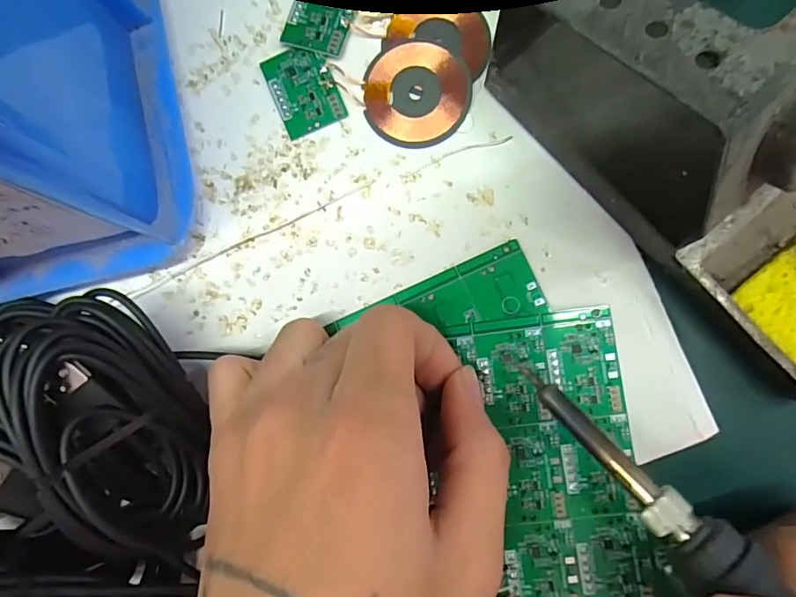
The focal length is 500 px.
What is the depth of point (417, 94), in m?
0.191
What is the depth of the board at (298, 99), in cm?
19.8
